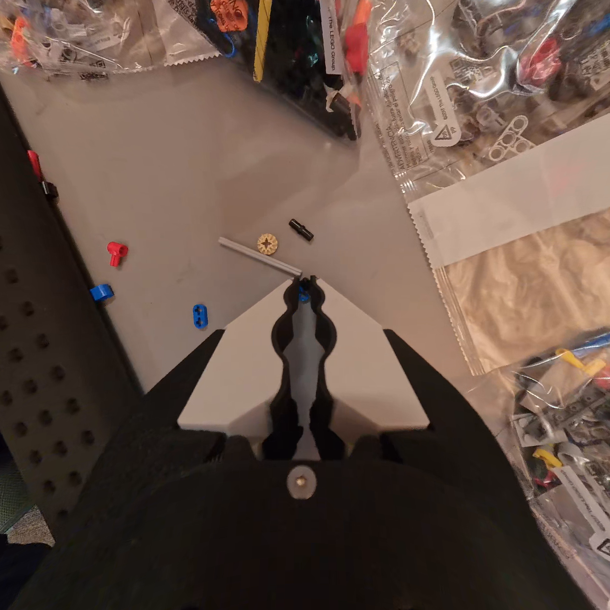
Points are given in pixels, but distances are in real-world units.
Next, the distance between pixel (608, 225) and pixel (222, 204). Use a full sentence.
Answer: The vector from pixel (608, 225) to pixel (222, 204) has a length of 21.2 cm.
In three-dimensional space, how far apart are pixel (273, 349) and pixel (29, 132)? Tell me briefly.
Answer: From pixel (273, 349) to pixel (29, 132) it is 23.3 cm.
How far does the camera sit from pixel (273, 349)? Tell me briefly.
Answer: Pixel (273, 349) is at a depth of 8.6 cm.
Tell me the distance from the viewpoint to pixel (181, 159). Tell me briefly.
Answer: Pixel (181, 159) appears at a camera distance of 16.0 cm.
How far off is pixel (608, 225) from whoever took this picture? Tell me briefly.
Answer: Pixel (608, 225) is at a depth of 13.3 cm.
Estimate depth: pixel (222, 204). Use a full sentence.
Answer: The estimated depth of pixel (222, 204) from the camera is 16.0 cm.
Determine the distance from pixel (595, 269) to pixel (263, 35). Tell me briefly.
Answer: Going straight from pixel (595, 269) to pixel (263, 35) covers 20.2 cm.
